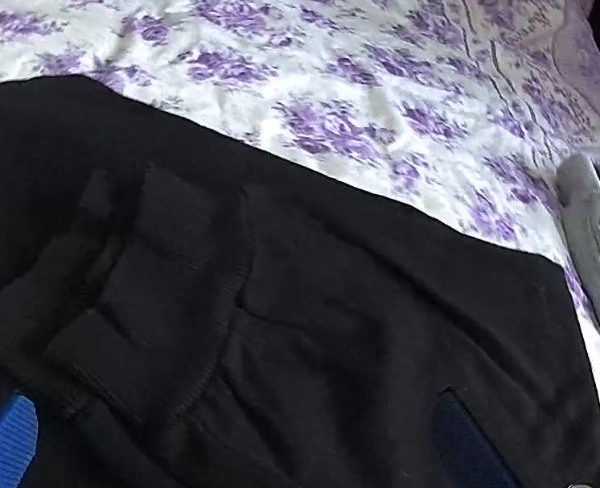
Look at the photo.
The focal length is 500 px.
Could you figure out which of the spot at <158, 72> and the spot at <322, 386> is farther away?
the spot at <158, 72>
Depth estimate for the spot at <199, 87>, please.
292 millimeters
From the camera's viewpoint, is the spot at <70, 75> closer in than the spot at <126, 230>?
no
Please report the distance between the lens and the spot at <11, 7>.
291 millimeters
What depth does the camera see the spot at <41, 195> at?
185 millimeters
